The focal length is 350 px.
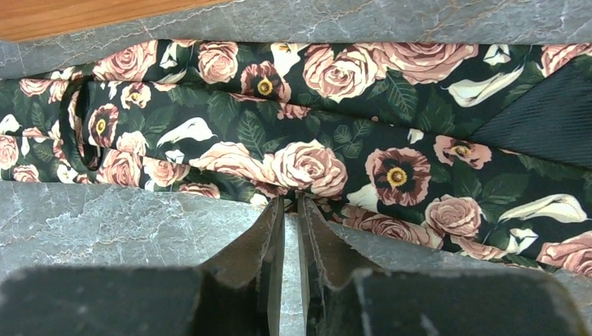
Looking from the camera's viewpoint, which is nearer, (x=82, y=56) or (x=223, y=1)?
(x=223, y=1)

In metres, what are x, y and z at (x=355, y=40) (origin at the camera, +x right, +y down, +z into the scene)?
(0.024, -0.052, 0.143)

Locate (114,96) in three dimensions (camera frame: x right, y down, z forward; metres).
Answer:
(-0.086, -0.034, 0.166)

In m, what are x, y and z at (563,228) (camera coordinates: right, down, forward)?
(0.086, 0.019, 0.113)

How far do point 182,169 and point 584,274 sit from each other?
155 millimetres

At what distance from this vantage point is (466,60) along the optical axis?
0.125 m

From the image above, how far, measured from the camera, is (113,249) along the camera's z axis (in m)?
0.191

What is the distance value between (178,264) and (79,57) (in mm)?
124

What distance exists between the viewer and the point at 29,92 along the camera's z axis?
187 mm

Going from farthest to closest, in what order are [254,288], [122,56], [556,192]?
[122,56] > [556,192] > [254,288]

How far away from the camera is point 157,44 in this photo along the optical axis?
16.3 centimetres

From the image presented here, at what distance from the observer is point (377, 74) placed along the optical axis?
134mm

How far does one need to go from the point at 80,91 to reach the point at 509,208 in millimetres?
196

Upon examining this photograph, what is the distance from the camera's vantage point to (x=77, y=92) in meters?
0.176

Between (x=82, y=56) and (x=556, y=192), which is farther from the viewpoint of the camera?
(x=82, y=56)

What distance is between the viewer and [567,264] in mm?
114

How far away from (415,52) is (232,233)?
0.111 metres

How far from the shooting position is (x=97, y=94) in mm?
171

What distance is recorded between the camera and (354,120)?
13.4 cm

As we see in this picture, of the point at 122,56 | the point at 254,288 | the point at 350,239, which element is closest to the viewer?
the point at 254,288

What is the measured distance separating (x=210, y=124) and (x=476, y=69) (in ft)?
0.341

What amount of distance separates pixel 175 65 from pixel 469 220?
0.138 metres

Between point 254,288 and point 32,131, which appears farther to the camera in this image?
point 32,131
